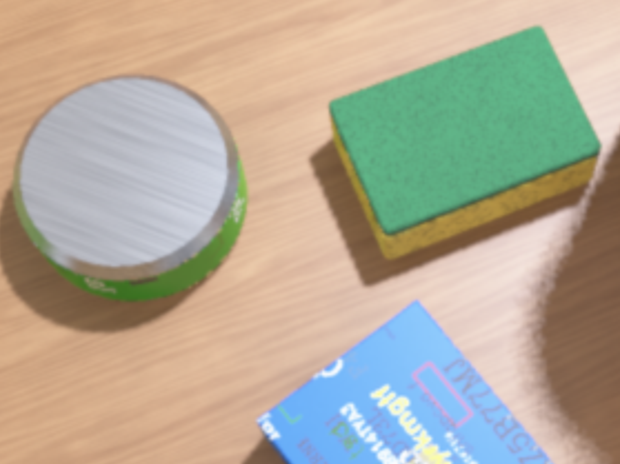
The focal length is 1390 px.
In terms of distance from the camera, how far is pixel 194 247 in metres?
0.533

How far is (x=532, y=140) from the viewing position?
1.764 feet

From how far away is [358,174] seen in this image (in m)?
0.539

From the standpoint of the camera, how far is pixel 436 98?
0.547 m

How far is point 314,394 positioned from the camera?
51.5cm
